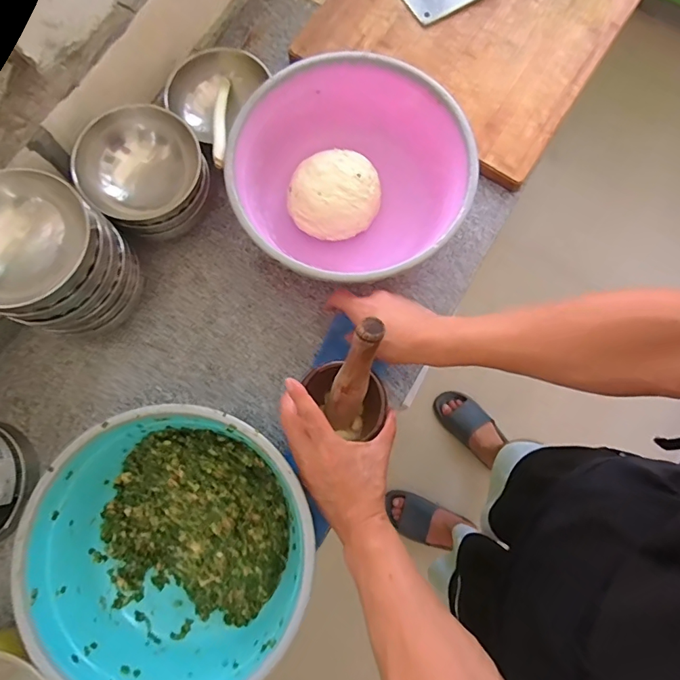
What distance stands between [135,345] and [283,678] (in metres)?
1.349

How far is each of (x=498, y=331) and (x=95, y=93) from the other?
20.94 inches

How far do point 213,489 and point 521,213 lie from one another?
4.711ft

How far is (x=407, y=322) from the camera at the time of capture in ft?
1.636

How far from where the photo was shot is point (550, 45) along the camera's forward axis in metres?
0.693

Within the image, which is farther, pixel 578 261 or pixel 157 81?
pixel 578 261

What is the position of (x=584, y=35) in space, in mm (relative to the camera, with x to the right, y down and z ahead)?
(369, -459, 700)

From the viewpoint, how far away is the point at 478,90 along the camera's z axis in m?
0.665

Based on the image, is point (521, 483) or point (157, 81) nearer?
point (157, 81)

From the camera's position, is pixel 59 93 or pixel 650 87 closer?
pixel 59 93

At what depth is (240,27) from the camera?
703 mm

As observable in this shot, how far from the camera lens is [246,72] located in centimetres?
63.7

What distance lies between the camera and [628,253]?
63.36 inches

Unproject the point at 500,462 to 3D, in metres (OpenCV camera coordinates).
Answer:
(0.323, 0.245, 0.933)

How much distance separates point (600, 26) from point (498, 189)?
0.308 m

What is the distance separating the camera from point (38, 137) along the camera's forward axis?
20.49 inches

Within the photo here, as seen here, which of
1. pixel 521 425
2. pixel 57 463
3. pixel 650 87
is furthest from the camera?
pixel 650 87

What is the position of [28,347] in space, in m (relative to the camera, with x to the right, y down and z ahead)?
(-0.411, 0.009, 0.614)

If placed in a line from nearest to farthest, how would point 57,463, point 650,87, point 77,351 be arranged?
point 57,463 < point 77,351 < point 650,87

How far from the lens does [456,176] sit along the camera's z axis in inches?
24.22

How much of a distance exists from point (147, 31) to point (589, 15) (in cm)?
63.7

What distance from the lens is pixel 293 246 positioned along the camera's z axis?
632mm

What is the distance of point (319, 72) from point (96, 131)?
0.920ft
